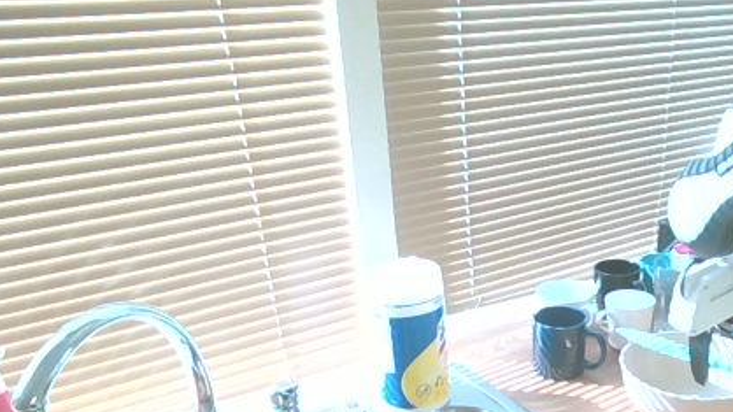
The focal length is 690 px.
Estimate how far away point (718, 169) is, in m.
0.622
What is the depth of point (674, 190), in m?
0.687
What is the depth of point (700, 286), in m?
0.774
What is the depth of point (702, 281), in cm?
77.3
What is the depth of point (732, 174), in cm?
60.5
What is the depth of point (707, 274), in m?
0.779
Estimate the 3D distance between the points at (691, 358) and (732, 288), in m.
0.106
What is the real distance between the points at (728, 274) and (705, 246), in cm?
15.3
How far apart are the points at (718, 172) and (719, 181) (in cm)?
0.8
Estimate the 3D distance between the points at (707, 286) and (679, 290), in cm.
3.2
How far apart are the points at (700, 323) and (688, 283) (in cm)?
5.5
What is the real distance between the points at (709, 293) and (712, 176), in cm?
19.7
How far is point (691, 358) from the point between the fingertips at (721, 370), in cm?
6.7
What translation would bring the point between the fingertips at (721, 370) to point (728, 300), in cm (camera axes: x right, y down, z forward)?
-2.8, -9.2, -8.9
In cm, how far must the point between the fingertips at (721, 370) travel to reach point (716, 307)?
13.7
